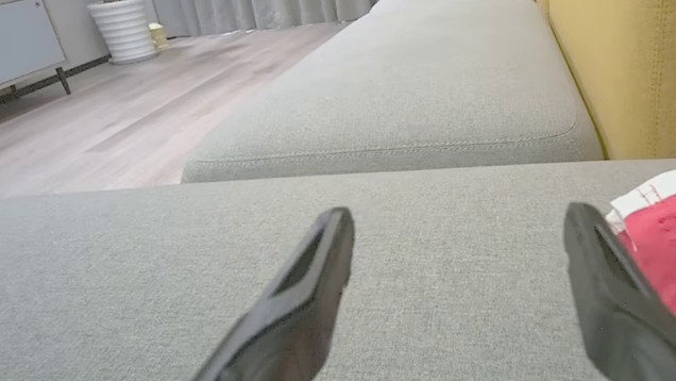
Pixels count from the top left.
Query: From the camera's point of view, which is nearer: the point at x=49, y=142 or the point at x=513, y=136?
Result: The point at x=513, y=136
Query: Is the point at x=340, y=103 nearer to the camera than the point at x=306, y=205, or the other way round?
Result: The point at x=306, y=205
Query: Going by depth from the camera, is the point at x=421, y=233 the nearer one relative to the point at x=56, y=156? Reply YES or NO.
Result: YES
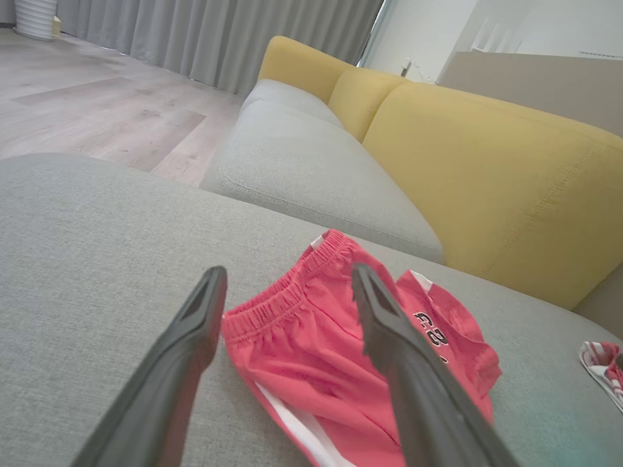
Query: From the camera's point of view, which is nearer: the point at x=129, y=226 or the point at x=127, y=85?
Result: The point at x=129, y=226
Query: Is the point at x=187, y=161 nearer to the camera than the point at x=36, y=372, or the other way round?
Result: The point at x=36, y=372
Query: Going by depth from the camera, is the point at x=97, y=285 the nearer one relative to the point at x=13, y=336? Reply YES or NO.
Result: NO
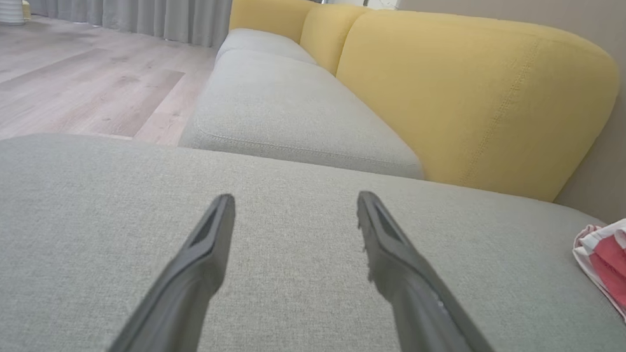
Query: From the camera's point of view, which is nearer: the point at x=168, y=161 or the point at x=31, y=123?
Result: The point at x=168, y=161
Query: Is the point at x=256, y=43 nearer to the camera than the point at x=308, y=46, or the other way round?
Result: The point at x=256, y=43
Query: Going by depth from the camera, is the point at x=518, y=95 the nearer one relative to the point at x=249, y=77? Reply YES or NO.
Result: YES
